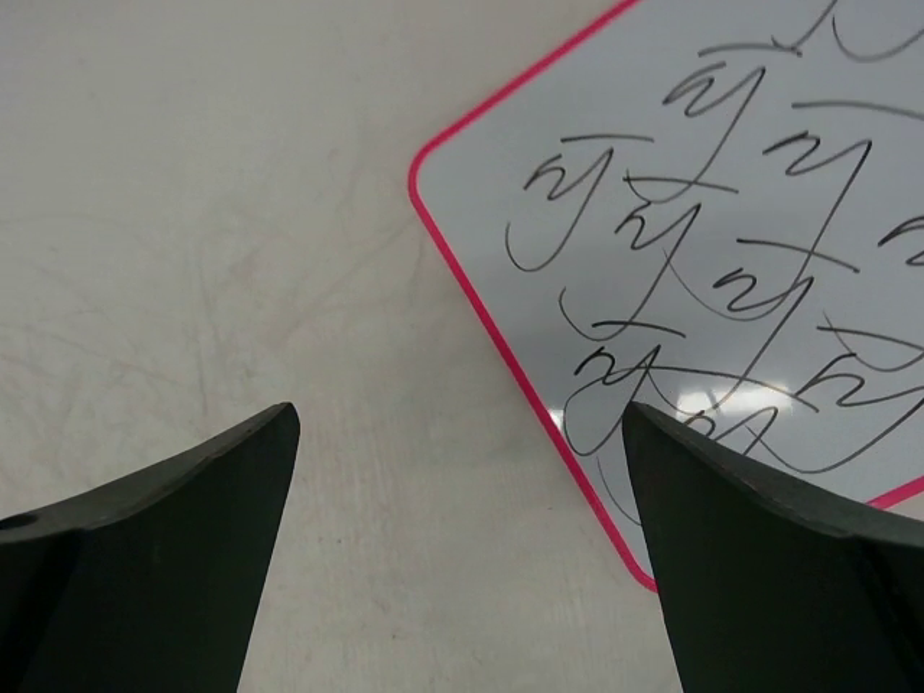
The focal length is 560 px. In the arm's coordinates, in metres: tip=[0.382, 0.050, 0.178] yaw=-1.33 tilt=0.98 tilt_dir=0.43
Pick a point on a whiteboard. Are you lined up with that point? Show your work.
Whiteboard: at (674, 220)
Where the gripper would land if lowered straight down: (542, 402)
Error right in the image ~ 0.074 m
Error up in the image ~ 0.100 m
Image right, in the arm's axes = (cos(yaw), sin(yaw)) = (cos(-1.33), sin(-1.33)) = (0.238, -0.971)
Image up, in the arm's axes = (-sin(yaw), cos(yaw)) = (0.971, 0.238)
Move = error right * image right + error up * image up = 0.074 * (0.238, -0.971) + 0.100 * (0.971, 0.238) = (0.115, -0.048) m
New position = tip + move = (0.382, 0.050) + (0.115, -0.048) = (0.497, 0.002) m
Distance to move = sqrt(0.115**2 + (-0.048)**2) = 0.125 m
Lined up (within 0.02 m)? 0.125 >= 0.02, so no
